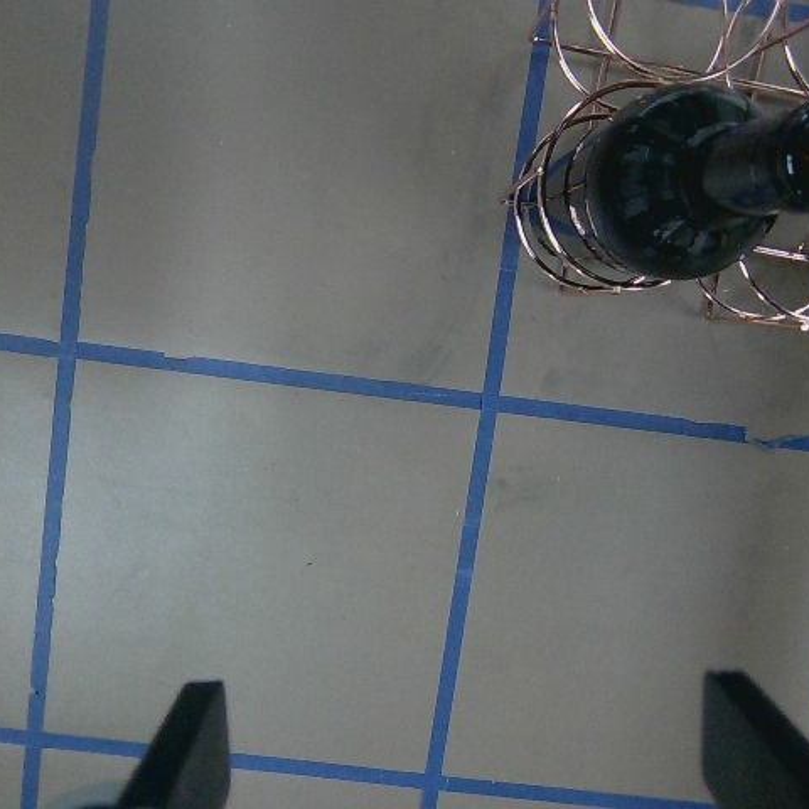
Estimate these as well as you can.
Relative to the gripper, how far over to the left or right is the basket bottle located at (701, 176) in centimetres?
Right 8.5 cm

What's the approach-axis offset to the basket bottle located at (701, 176) from the fingertips in centimetres?
10.2 cm

Does the robot need to move its hand up or down, as its camera sees things, to point at the basket bottle located at (701, 176)?
Up

